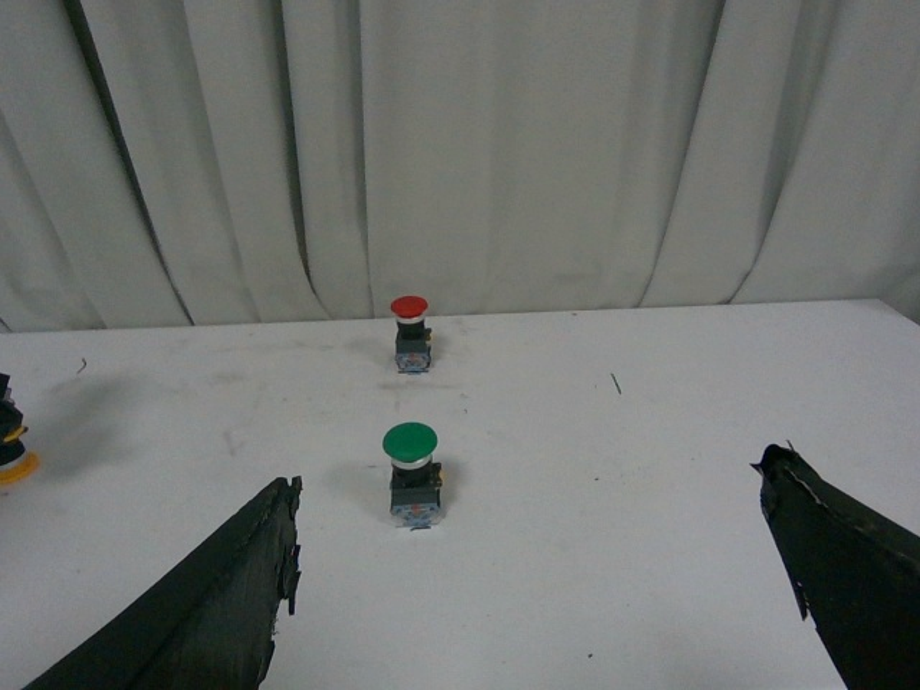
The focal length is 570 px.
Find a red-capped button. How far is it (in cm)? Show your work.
Pixel: (410, 305)
Edge pixels: (391, 306), (427, 306)
Size in pixels = 427 - 391 = 36 px
Physical size ≈ 3.7 cm
Depth = focal length · physical size / size in pixels = 570 · 3.7 / 36 = 58.6 cm
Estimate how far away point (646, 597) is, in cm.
37.2
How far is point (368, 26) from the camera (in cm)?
51.2
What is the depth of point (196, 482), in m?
0.478
